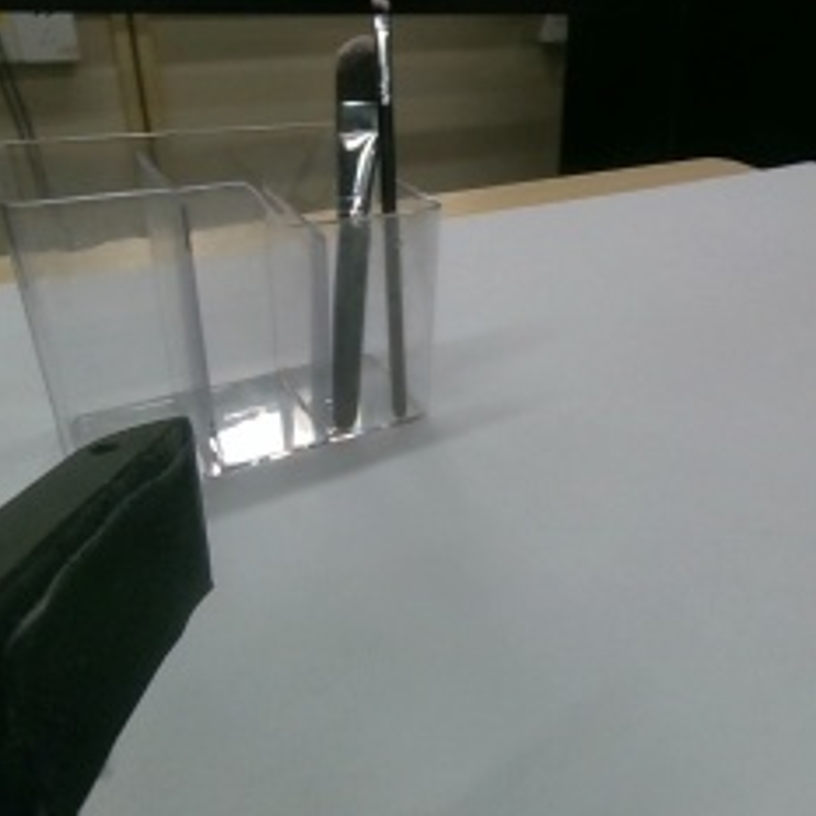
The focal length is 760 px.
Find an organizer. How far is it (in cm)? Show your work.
Location: (208, 316)
Edge pixels: (30, 312), (433, 289)
Span in the image = sqrt((433 - 30)**2 + (312 - 289)**2) = 404 px
Physical span ~ 12.3 cm
Distance from the camera = focal length * physical span / span in the image = 760 * 12.3 / 404 = 23.1 cm
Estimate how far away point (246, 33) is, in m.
1.39
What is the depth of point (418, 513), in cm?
25.1
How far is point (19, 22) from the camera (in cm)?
115.3
